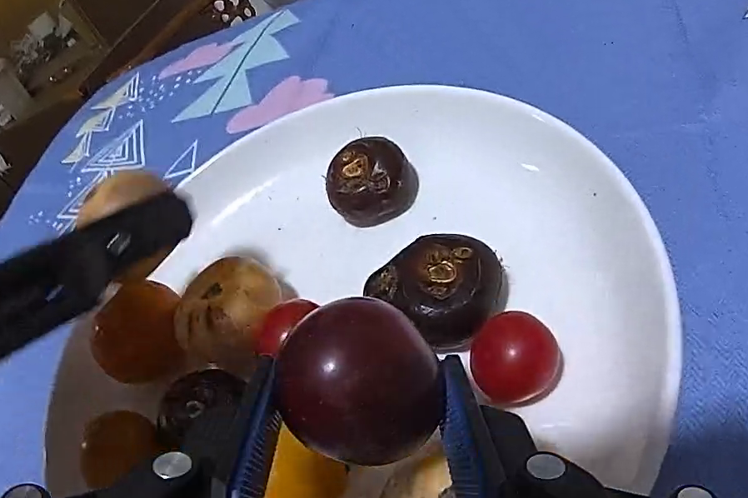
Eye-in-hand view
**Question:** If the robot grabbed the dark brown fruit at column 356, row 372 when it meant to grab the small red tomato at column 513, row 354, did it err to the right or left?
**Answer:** left

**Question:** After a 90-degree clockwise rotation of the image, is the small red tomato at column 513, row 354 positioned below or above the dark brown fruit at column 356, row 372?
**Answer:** below

